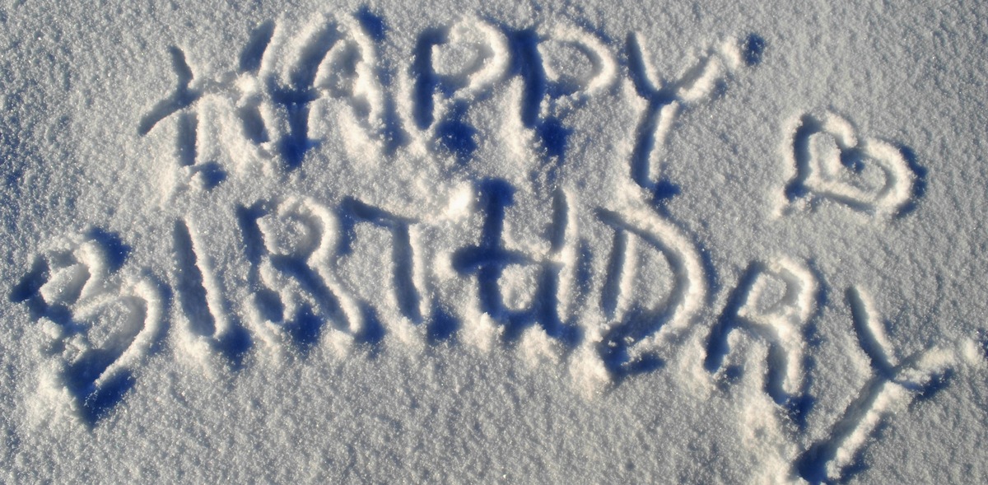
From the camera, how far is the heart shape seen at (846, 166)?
about 95 centimetres

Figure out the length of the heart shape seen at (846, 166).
about 13 centimetres

